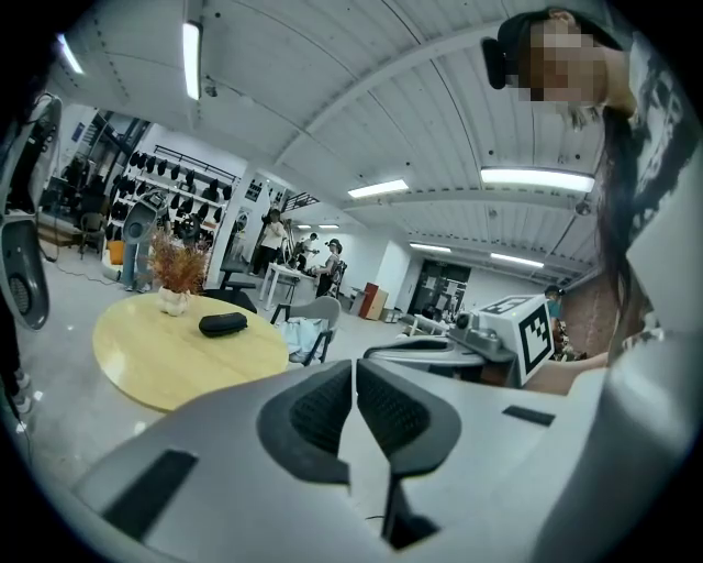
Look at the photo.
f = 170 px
Question: Distance between the case at column 223, row 324 and the point at column 452, row 141 please
[meters] No need to be exact. Tell me briefly.
Answer: ~2.5 m

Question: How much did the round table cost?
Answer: I can't tell the table's price from a photo.

Question: the depth at the point at column 452, row 141? [meters] No need to be exact. Tell me briefly.
Answer: Estimated at 1.4 m.

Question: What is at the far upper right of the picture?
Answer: It's a person with long dark hair and a blurred face, wearing dark headgear.

Question: For the case at column 223, row 324 and the point at column 256, row 318, which is farther from the camera? Tell me briefly.
Answer: My answer is the point at column 256, row 318.

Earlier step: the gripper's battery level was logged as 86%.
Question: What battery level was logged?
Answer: 86%

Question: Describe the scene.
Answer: A wide fisheye view shows a large, bright indoor workspace with a white ceiling and long strip lights. A gripper with dark jaws is in the foreground, near a round table, and several people are around the room. Shelves and racks of dark items stand along the wall in the background on the left.

